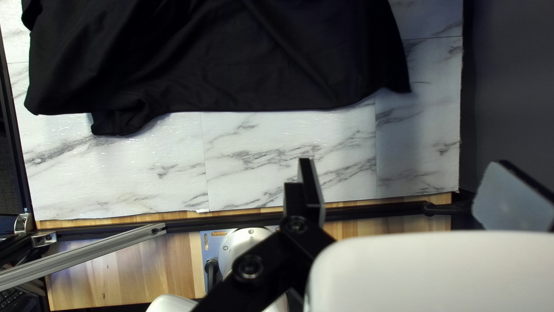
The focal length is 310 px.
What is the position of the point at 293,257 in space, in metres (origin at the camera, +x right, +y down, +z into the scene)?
(0.005, 0.033, 0.099)

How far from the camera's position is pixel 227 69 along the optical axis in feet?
1.707

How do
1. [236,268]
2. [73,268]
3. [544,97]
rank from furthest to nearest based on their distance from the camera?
[73,268], [544,97], [236,268]

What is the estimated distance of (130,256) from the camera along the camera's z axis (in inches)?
22.21

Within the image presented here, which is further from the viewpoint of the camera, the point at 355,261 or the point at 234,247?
the point at 234,247

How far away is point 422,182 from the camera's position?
578 millimetres

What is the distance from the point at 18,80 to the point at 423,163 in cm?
71.6

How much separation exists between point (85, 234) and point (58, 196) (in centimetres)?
8.2

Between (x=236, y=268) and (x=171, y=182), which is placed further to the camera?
(x=171, y=182)

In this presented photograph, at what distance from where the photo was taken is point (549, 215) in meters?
0.112

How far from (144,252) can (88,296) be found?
0.142 metres

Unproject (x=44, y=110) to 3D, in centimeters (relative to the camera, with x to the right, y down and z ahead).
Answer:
(-36.0, -7.0, 46.9)

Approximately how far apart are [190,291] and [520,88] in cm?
65.8

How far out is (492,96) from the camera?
20.86 inches

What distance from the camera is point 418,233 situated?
77mm

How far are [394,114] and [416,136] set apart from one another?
58 mm

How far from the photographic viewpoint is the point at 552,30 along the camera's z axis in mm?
430

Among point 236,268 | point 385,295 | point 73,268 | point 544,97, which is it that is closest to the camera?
point 385,295

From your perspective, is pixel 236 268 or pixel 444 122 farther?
pixel 444 122

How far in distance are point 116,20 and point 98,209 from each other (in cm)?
32.5

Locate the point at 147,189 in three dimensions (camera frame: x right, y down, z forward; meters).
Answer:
(-0.231, 0.059, 0.543)

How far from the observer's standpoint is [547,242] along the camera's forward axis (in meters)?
0.074

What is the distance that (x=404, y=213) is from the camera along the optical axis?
22.86 inches
